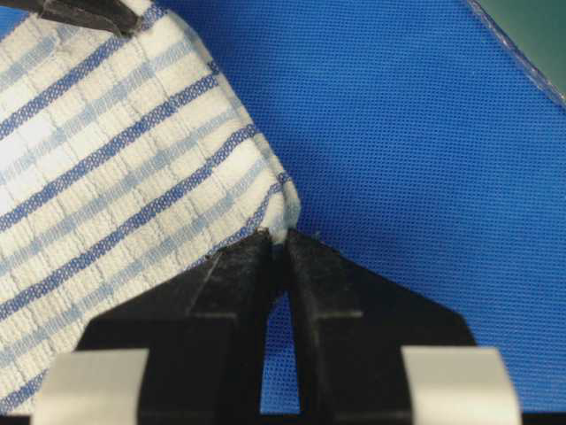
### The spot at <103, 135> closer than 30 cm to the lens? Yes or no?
yes

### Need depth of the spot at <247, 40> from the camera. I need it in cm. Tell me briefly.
It's about 22 cm away.

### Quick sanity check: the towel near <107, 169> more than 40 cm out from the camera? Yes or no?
no

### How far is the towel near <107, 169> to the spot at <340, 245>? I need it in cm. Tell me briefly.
About 8 cm apart.

